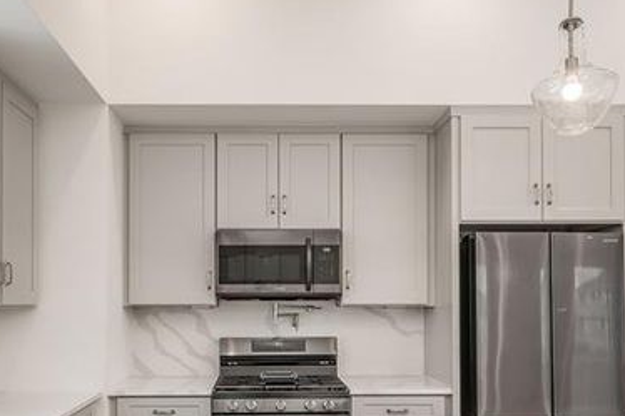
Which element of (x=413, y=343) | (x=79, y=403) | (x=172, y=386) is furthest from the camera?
(x=413, y=343)

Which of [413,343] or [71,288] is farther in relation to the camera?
[413,343]

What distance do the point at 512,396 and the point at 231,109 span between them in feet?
6.80

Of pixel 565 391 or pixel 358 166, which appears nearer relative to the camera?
pixel 565 391

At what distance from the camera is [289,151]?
3810 mm

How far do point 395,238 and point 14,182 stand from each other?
82.4 inches

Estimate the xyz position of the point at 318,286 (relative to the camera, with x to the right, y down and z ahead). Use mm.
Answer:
(22, 462, 3583)

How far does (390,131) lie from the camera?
3891mm

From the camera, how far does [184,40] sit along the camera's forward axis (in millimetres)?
3406

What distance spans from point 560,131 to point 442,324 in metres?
1.65

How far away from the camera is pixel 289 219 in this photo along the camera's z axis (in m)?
3.73

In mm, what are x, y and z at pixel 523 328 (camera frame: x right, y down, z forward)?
(1051, 623, 3229)

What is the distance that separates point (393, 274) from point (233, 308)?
1.00m

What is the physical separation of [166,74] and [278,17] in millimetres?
655

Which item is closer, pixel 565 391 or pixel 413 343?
pixel 565 391

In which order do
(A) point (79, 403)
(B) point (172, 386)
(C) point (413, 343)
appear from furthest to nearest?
(C) point (413, 343) > (B) point (172, 386) > (A) point (79, 403)

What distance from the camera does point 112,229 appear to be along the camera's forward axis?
3.36 metres

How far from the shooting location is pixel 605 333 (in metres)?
3.26

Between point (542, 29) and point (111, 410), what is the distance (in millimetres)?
2996

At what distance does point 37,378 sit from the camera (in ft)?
10.2

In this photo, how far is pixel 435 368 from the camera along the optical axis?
3686mm

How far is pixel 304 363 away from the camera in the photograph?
3794 mm

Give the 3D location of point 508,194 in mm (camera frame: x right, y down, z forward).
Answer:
(1004, -44, 3428)
